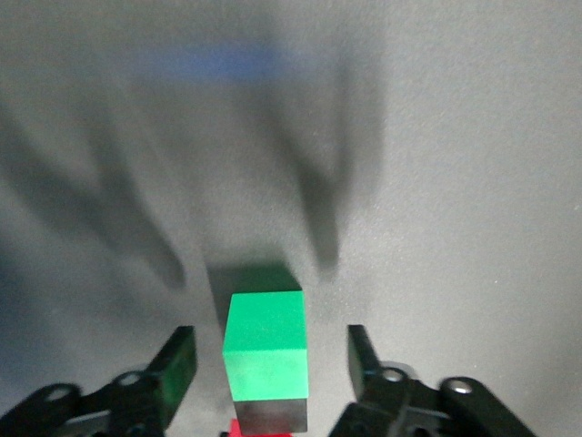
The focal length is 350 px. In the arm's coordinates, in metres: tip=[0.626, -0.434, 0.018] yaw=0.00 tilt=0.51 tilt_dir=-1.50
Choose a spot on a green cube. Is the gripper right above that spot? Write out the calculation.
Green cube: at (264, 342)
Going straight down, the gripper lands at: (271, 355)
Error right in the image ≈ -0.001 m
Error up in the image ≈ 0.026 m
Image right, in the arm's axes = (cos(yaw), sin(yaw)) = (cos(0.00), sin(0.00)) = (1.000, 0.000)
Image up, in the arm's axes = (-sin(yaw), cos(yaw)) = (0.000, 1.000)
Move = error right × image right + error up × image up = -0.001 × (1.000, 0.000) + 0.026 × (0.000, 1.000) = (-0.001, 0.026) m
Goal = tip + move = (0.626, -0.434) + (-0.001, 0.026) = (0.625, -0.408) m
Length of the move = √((-0.001)² + 0.026²) = 0.026 m
Lined up (within 0.02 m)? 0.026 ≥ 0.02, so no
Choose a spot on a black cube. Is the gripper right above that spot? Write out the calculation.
Black cube: at (269, 415)
Going straight down, the gripper lands at: (271, 355)
Error right in the image ≈ -0.002 m
Error up in the image ≈ -0.027 m
Image right, in the arm's axes = (cos(yaw), sin(yaw)) = (cos(0.00), sin(0.00)) = (1.000, 0.000)
Image up, in the arm's axes = (-sin(yaw), cos(yaw)) = (0.000, 1.000)
Move = error right × image right + error up × image up = -0.002 × (1.000, 0.000) + (-0.027) × (0.000, 1.000) = (-0.002, -0.027) m
Goal = tip + move = (0.626, -0.434) + (-0.002, -0.027) = (0.624, -0.461) m
Length of the move = √((-0.002)² + (-0.027)²) = 0.027 m
Lined up (within 0.02 m)? 0.027 ≥ 0.02, so no
